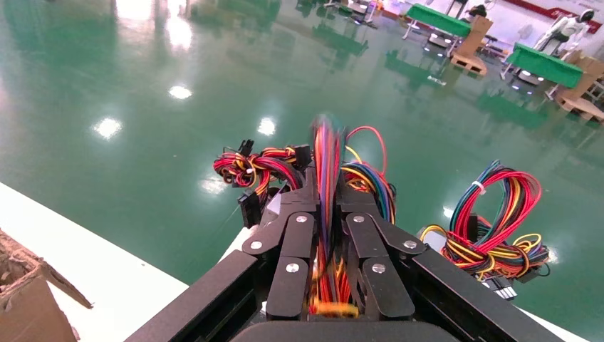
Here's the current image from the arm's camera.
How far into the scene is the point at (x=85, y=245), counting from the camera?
The point at (x=85, y=245) has a depth from the camera of 0.56 metres.
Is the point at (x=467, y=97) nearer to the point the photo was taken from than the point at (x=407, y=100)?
no
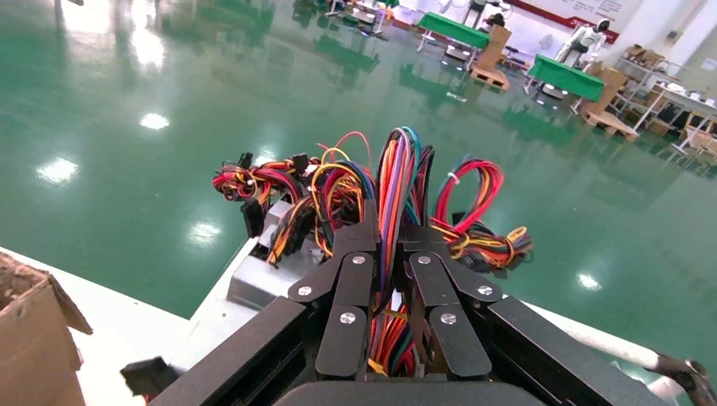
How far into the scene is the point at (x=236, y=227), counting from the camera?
The point at (x=236, y=227) has a depth from the camera of 1.78 metres.
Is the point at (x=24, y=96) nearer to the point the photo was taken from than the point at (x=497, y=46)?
yes
